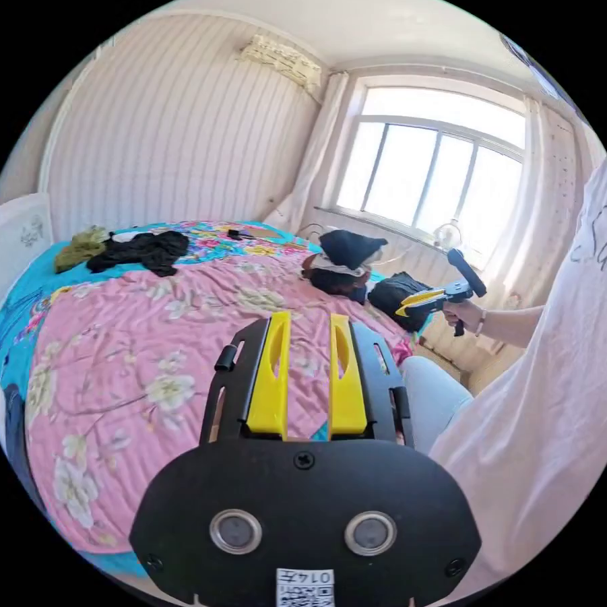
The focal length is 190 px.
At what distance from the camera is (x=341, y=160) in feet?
6.458

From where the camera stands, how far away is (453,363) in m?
1.520

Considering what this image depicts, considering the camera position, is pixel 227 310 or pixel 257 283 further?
pixel 257 283

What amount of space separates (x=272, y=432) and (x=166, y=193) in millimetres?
2119

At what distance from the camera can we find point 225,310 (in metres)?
0.562

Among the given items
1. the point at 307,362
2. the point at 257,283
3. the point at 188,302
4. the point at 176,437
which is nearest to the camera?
the point at 176,437

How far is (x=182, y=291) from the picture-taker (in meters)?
0.588

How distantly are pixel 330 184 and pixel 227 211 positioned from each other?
50.58 inches

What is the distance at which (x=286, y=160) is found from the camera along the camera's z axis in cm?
198.2

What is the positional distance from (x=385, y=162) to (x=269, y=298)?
2.154 m

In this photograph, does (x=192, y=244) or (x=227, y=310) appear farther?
(x=192, y=244)

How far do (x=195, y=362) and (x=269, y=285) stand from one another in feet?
1.516

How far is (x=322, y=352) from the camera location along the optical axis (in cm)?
48.6

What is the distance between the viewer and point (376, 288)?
0.838m

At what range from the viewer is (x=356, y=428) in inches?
2.27

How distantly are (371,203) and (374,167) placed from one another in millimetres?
445

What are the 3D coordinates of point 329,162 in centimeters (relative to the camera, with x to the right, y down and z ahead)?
(29.5, -172.3, 193.9)

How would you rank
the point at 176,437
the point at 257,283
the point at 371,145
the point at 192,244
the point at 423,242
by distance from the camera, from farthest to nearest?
1. the point at 371,145
2. the point at 423,242
3. the point at 192,244
4. the point at 257,283
5. the point at 176,437

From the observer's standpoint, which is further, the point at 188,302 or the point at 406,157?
the point at 406,157

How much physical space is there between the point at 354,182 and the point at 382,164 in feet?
1.381

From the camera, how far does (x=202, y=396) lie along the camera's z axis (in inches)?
11.88

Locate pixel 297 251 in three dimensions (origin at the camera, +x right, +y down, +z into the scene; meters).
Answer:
(-0.047, -0.390, 1.397)

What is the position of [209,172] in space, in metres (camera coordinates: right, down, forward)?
(-0.954, -1.323, 1.524)
